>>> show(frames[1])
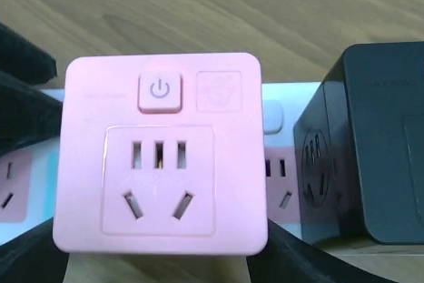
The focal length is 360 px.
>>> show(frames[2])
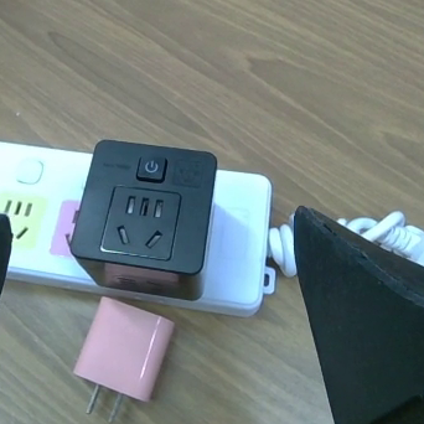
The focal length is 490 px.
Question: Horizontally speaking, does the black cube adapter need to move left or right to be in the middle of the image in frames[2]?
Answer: right

